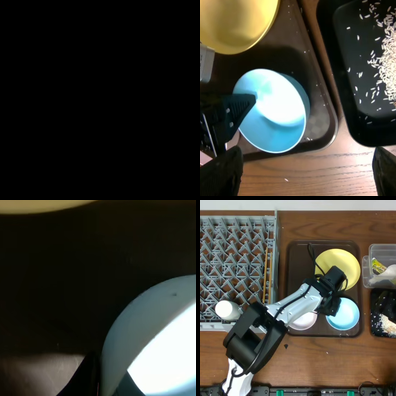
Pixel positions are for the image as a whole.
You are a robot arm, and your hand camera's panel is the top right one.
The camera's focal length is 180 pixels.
For the fingertips to be even with the light blue bowl seen at (276, 117), the arm must advance 172 mm.
Relative to the jaws, the side-to-side position of the light blue bowl seen at (276, 117) is 49 mm to the left.
